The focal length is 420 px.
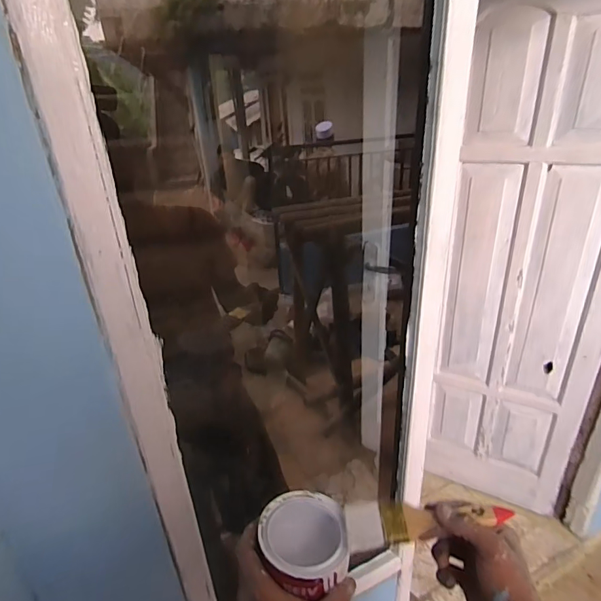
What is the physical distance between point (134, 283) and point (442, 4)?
51.0 centimetres

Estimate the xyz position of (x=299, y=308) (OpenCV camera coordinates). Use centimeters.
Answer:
(-0.5, 4.3, 220.9)

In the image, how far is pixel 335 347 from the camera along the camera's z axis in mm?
2033

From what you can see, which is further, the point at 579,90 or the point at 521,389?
the point at 521,389

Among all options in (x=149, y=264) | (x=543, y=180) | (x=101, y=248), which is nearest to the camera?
(x=101, y=248)

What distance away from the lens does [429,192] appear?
24.70 inches

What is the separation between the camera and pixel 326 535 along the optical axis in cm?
53.7

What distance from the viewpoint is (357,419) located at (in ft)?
6.64

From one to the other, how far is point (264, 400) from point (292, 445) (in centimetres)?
27.2

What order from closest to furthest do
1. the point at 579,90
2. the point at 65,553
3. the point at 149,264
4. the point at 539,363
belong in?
1. the point at 65,553
2. the point at 579,90
3. the point at 539,363
4. the point at 149,264

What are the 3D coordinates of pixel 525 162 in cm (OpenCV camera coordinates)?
(62.0, -38.2, 116.1)

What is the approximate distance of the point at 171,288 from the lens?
2.08 m

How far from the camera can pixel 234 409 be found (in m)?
2.07

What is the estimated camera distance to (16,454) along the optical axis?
1.838ft

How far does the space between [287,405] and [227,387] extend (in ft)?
1.12

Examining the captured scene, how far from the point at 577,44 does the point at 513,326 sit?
0.79 meters

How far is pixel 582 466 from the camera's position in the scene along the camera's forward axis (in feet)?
4.86

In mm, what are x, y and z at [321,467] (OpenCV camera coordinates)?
(103, 834, 2107)

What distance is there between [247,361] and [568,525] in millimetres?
1540

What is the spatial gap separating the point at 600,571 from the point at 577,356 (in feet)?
3.20

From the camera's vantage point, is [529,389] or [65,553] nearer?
[65,553]

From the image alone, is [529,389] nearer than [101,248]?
No

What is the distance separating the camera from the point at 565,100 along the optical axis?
3.484 feet
